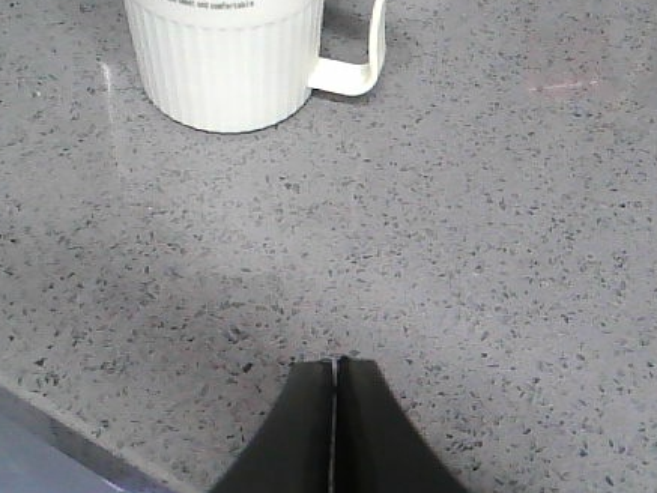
If you measured straight from the spot at [457, 35] to the spot at [606, 378] with a ruler, what would you get, in centimeters? -> 18.9
Depth to the spot at [587, 108], please. Use centimeters. -> 33.6
camera to the spot at [379, 120] distance pls
Use centimeters. -> 32.3
Estimate depth: the spot at [557, 283]. Use centimeters. -> 27.3
Taking depth into account, what's the distance between the spot at [557, 283] and the spot at [587, 108], in centimeters? -> 10.4
